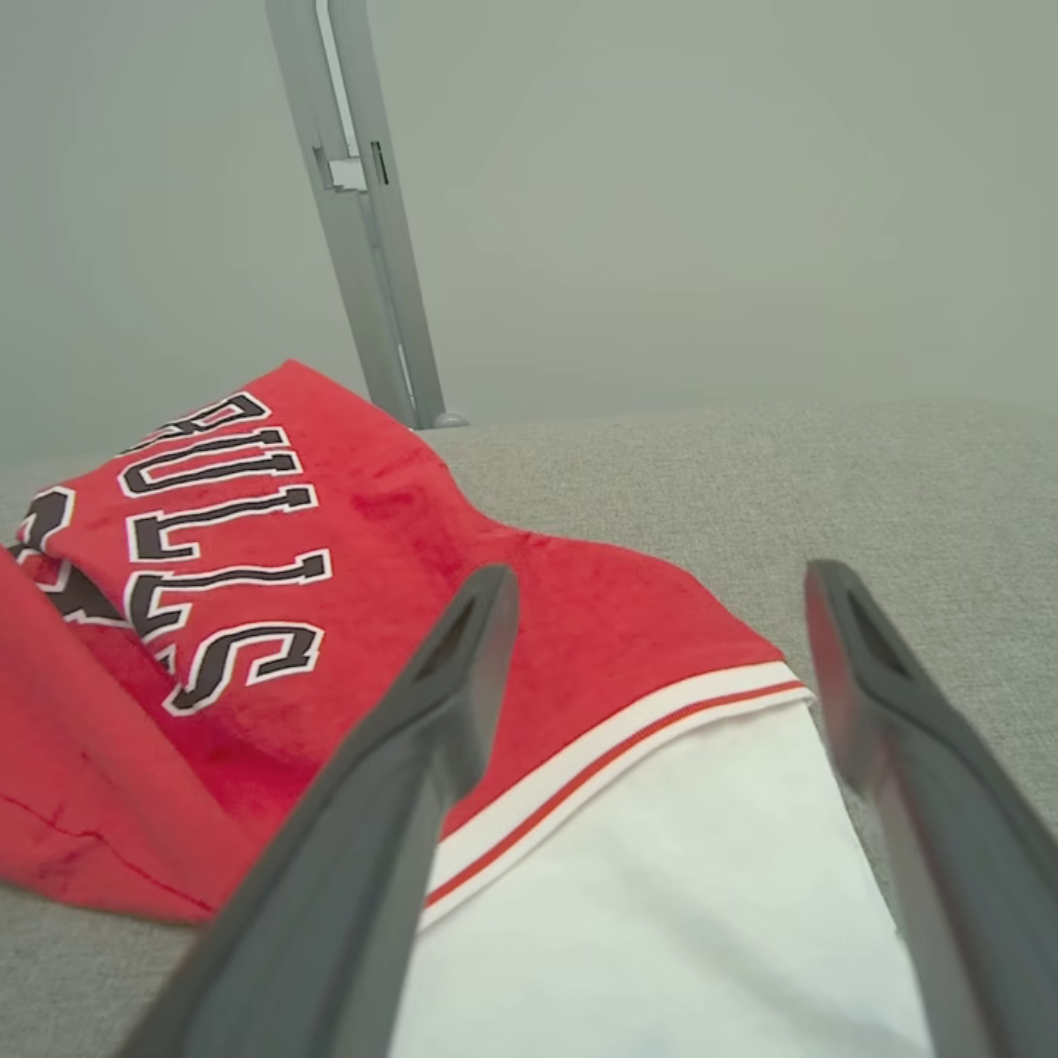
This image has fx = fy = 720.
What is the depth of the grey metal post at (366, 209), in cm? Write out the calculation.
True span ≈ 7.7 cm
Edge pixels: (320, 219), (403, 203)
Span in the image = √((403 - 320)² + (219 - 203)²) = 85 px
Distance from the camera = focal length · true span / span in the image = 720 · 7.7 / 85 = 65.2 cm
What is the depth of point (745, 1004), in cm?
16.7
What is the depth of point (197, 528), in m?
0.257
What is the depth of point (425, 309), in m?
0.716
